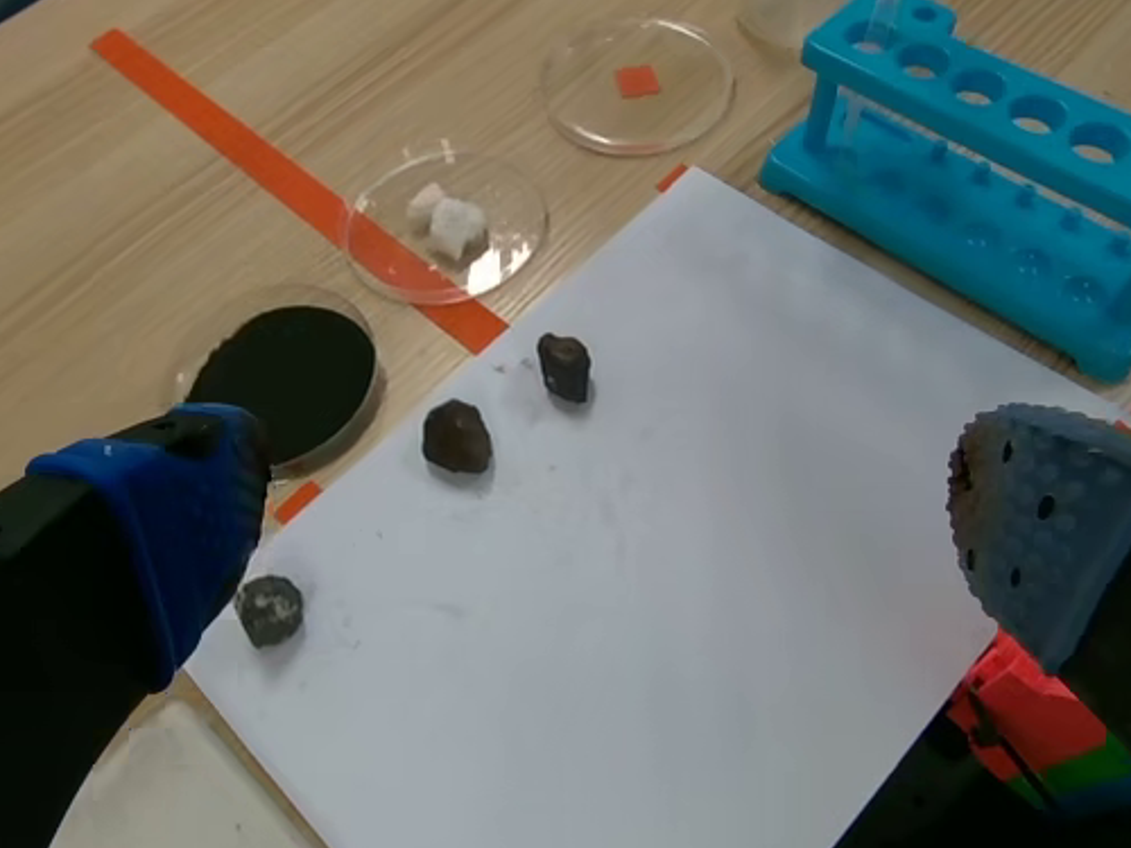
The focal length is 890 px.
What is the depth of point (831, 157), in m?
0.37
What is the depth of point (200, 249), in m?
0.41
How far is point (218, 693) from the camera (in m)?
0.30
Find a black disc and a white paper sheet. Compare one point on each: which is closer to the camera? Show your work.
Black disc: at (297, 365), depth ≈ 36.5 cm
White paper sheet: at (596, 693), depth ≈ 29.0 cm
Comparison: 29.0 < 36.5
Answer: white paper sheet
